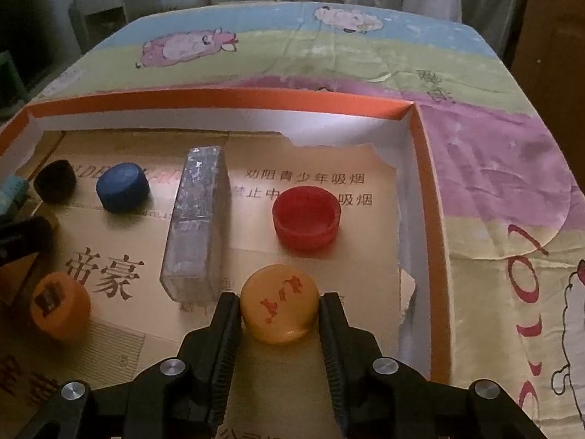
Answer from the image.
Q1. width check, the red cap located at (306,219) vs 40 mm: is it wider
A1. no

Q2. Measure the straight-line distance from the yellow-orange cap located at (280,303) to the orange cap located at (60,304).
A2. 98 mm

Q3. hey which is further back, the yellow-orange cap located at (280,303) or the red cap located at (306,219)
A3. the red cap

